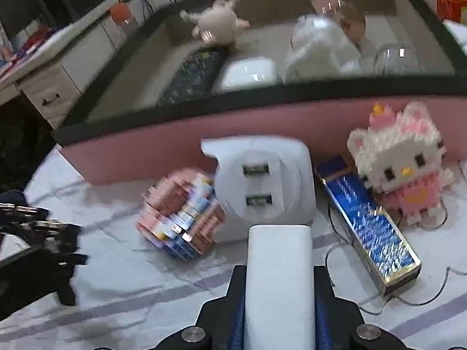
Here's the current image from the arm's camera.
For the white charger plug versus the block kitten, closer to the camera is the white charger plug.
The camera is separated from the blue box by 5in.
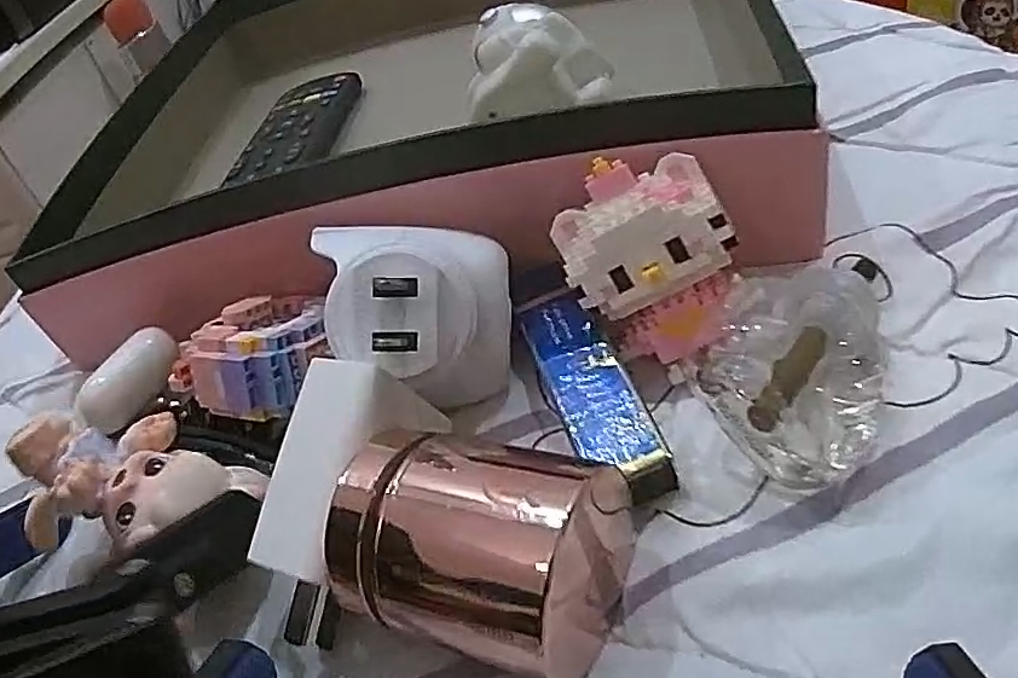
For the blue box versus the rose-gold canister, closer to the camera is the rose-gold canister.
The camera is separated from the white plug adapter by 6in.
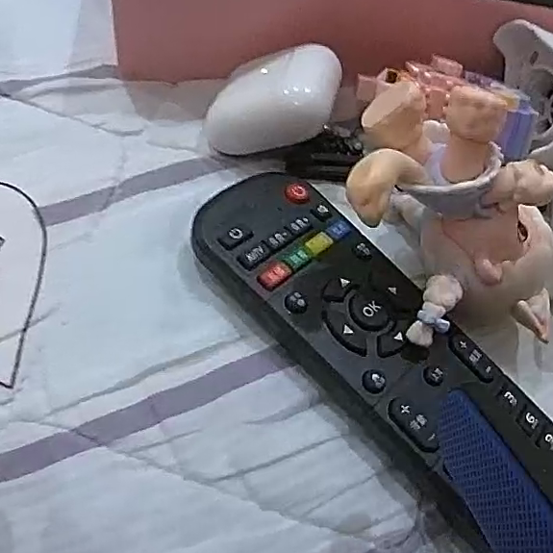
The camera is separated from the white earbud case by 7in.
